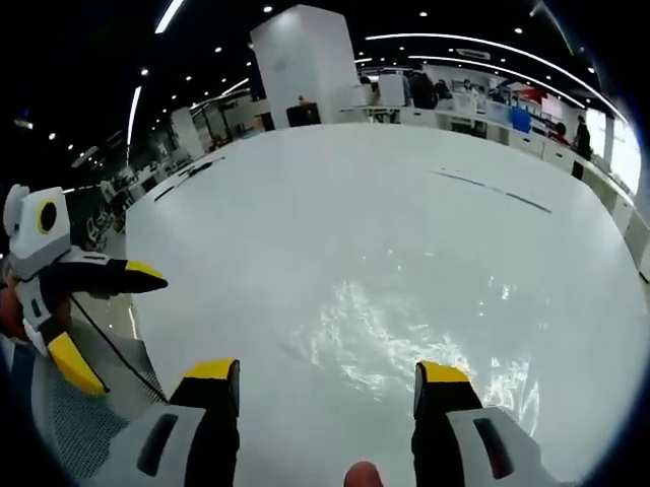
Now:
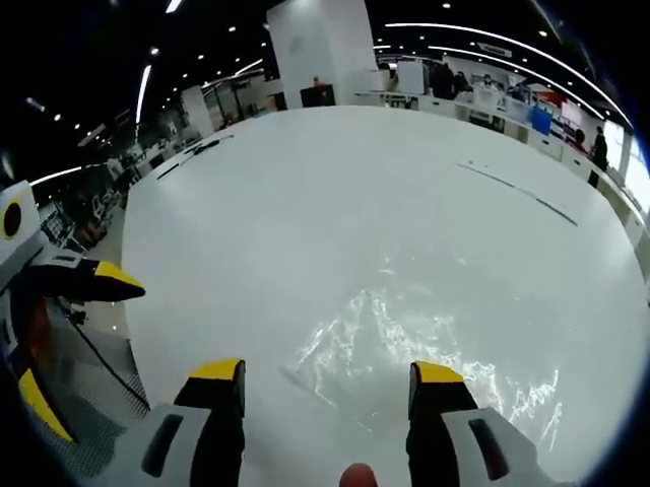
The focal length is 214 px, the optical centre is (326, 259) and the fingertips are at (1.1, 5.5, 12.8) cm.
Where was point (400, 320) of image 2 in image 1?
[387, 318]
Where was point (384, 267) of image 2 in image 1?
[369, 271]
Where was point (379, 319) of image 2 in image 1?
[367, 317]
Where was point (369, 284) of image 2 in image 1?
[356, 287]
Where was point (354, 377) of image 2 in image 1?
[349, 375]
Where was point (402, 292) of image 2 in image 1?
[387, 292]
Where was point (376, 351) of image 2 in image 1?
[366, 346]
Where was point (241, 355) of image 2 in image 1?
[236, 356]
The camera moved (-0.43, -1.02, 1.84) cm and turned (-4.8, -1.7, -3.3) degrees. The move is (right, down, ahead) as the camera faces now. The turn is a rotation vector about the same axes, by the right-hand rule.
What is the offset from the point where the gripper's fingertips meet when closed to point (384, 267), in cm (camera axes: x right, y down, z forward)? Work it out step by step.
In image 1: (369, 271)
Lens distortion: small
Without the rotation = (369, 271) rotated by (4.8, 1.7, 3.3) degrees = (375, 256)
Parallax in y = 256 - 267 = -11 px
Pixels from centre = 256 - 259 = -3 px
Depth = (focal length × move down - pixels from centre × move ahead) / parallax = (214 × (-1.02) - (-3) × 1.84) / (-11) = (-218.28 - (-5.52)) / (-11) = -212.76 / (-11) = 19.3 cm
Right of the camera ≈ 5.4 cm
Down from the camera ≈ 0.7 cm
From the fingertips = (right, down, depth) - fingertips = (5.4, 0.7, 19.3) - (1.1, 5.5, 12.8) = (4.3, -4.8, 6.5) cm
Would closing now pinch that exact spot? no
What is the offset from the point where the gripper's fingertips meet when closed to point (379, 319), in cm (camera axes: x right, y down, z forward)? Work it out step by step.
In image 1: (367, 317)
Lens distortion: small
Without the rotation = (367, 317) rotated by (4.8, 1.7, 3.3) degrees = (370, 301)
Parallax in y = 301 - 319 = -18 px
Pixels from centre = 301 - 259 = 42 px
Depth = (focal length × move down - pixels from centre × move ahead) / parallax = (214 × (-1.02) - 42 × 1.84) / (-18) = (-218.28 - 77.28) / (-18) = -295.56 / (-18) = 16.4 cm
Right of the camera ≈ 4.3 cm
Down from the camera ≈ 4.8 cm
From the fingertips = (right, down, depth) - fingertips = (4.3, 4.8, 16.4) - (1.1, 5.5, 12.8) = (3.2, -0.7, 3.6) cm
Would closing now pinch that exact spot? no
